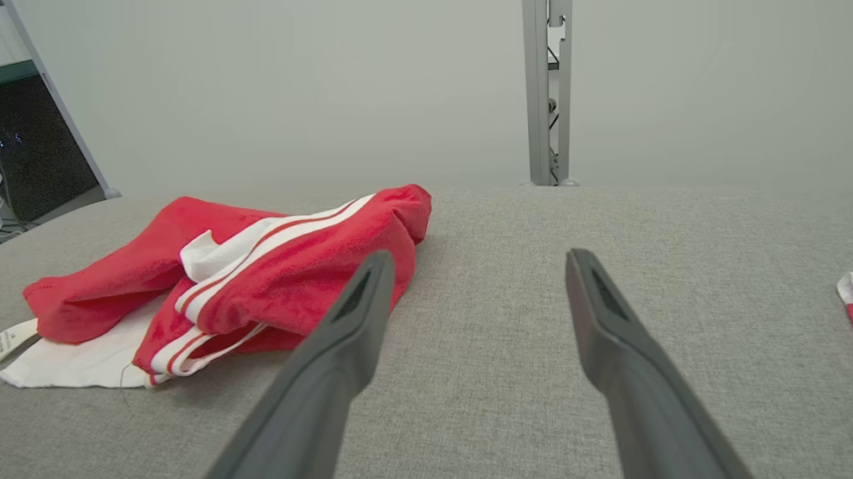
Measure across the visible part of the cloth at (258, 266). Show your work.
Actual span: about 26.9 cm
Edges: (38, 325), (427, 222)
Apparent span = sqrt((427 - 38)^2 + (325 - 222)^2) = 402 px
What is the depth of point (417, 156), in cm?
76.3
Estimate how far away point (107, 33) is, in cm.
76.0
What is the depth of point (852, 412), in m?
0.189
